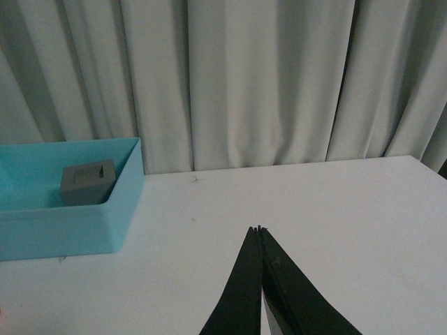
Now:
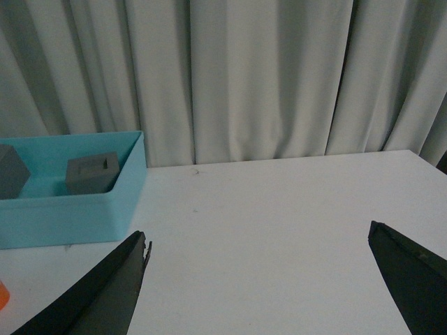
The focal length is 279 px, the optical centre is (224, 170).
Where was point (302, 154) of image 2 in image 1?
[303, 160]
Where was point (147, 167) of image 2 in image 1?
[145, 174]
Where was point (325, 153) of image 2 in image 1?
[326, 159]
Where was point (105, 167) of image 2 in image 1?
[101, 176]
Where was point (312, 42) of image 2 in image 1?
[313, 47]
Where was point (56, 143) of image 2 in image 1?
[51, 150]
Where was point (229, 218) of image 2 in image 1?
[228, 228]
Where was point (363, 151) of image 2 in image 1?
[364, 156]
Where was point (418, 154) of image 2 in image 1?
[420, 160]
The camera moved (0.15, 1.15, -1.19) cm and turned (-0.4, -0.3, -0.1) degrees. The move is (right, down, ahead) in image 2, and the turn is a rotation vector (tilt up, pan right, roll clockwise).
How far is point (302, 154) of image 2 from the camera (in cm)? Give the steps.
Same point in image 1: (303, 160)
Lens distortion: small
Corrected for the turn = (303, 160) rotated by (0.4, 0.3, 0.1) degrees = (305, 158)
Parallax in y = 158 - 154 = 4 px, too small to triangulate
Depth by eye ≈ 68.9 cm
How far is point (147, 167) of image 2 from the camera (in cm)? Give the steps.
Same point in image 1: (145, 174)
Lens distortion: small
Corrected for the turn = (145, 174) rotated by (0.4, 0.3, 0.1) degrees = (147, 172)
Parallax in y = 172 - 167 = 5 px, too small to triangulate
Depth by eye ≈ 65.1 cm
